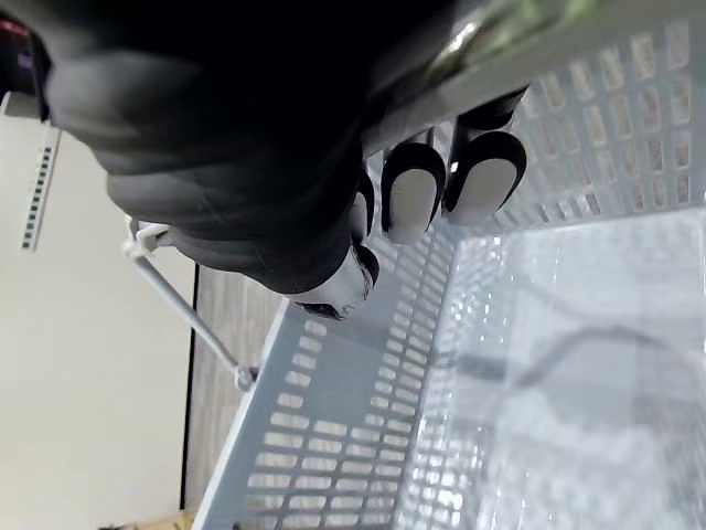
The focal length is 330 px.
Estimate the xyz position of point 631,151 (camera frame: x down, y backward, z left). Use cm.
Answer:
(-7.9, -21.3, -18.6)

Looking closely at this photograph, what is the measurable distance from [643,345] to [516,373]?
9.0 centimetres

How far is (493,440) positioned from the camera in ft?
0.926

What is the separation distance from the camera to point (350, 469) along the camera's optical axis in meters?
0.274

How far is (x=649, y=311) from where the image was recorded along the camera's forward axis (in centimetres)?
24.4

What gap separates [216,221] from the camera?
0.060 m

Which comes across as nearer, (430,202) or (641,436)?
(430,202)

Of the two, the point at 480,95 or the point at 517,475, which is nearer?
the point at 480,95

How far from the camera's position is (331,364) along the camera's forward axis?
264 millimetres

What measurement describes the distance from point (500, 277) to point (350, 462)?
0.219m

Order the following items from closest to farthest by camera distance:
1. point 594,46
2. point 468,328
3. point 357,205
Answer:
point 594,46 < point 357,205 < point 468,328

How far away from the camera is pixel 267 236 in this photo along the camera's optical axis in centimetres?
6.5

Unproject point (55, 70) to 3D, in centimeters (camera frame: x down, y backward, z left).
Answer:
(-2.5, -4.0, 3.6)

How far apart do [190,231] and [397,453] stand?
31.4cm

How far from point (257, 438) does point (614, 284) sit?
29.3 cm

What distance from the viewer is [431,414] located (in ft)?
1.050

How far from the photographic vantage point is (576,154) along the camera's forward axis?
0.230 meters

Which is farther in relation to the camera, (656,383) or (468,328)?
(468,328)

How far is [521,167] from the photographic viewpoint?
99 mm

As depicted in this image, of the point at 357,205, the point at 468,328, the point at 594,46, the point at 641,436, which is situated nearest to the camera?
the point at 594,46

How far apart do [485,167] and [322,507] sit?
264mm

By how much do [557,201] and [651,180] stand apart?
0.200 ft

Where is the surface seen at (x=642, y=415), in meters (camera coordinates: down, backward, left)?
(0.099, -0.230, -0.210)
